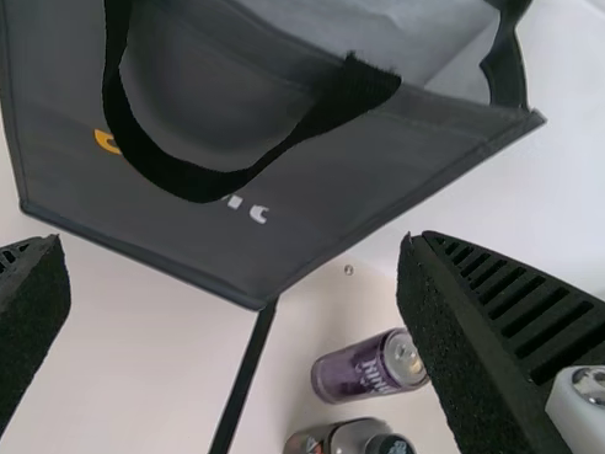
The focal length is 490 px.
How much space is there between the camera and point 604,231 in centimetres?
49.3

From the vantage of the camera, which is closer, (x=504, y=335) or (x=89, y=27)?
(x=504, y=335)

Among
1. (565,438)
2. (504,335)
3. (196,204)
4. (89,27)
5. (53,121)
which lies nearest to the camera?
(565,438)

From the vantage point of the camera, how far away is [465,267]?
0.10m

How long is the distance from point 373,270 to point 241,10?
0.51 metres

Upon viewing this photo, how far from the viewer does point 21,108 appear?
1.133 feet

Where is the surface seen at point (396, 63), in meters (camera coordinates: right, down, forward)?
(0.071, -0.125, 0.371)

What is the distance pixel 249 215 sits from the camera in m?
0.40

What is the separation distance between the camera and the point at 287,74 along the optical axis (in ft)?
0.70

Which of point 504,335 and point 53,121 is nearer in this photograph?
point 504,335

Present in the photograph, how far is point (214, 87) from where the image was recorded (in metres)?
0.24

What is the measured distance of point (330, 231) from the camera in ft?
1.27

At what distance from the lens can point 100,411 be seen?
1.498 ft

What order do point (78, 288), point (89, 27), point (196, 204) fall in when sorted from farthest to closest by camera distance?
1. point (78, 288)
2. point (196, 204)
3. point (89, 27)

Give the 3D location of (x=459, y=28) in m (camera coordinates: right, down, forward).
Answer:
(0.109, -0.138, 0.341)

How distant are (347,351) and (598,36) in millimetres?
345

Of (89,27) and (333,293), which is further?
(333,293)

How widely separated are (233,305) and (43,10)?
37.5 centimetres

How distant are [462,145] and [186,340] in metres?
0.38

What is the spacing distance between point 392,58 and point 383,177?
0.12m

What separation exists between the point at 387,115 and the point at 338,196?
9.9cm

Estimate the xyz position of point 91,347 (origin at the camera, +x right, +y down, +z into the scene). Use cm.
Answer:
(-21.3, 12.2, 47.6)

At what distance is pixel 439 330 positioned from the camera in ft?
0.30
